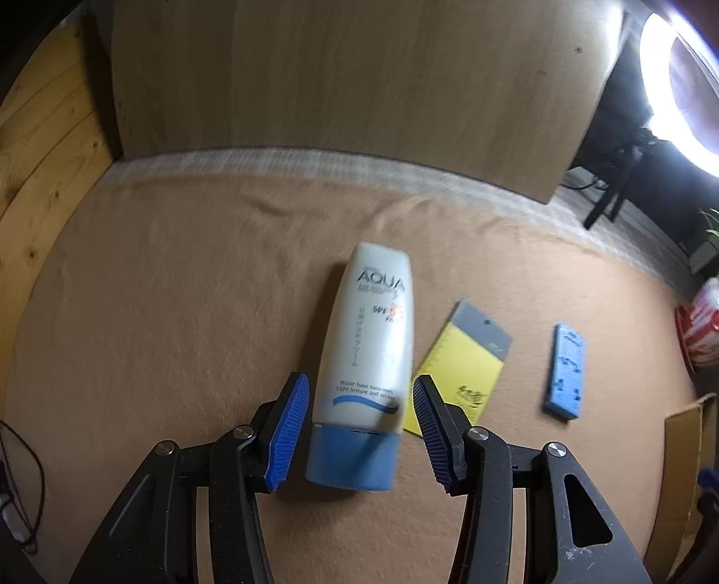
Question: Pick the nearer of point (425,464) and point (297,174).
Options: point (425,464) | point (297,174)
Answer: point (425,464)

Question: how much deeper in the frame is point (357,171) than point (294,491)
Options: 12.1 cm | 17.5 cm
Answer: 12.1 cm

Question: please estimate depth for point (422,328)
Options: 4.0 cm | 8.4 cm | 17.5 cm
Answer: 17.5 cm

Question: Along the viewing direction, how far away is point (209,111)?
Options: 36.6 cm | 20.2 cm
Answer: 20.2 cm

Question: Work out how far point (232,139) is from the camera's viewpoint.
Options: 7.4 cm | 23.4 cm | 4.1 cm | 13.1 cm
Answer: 23.4 cm

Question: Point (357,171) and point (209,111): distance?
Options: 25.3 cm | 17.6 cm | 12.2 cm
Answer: 17.6 cm

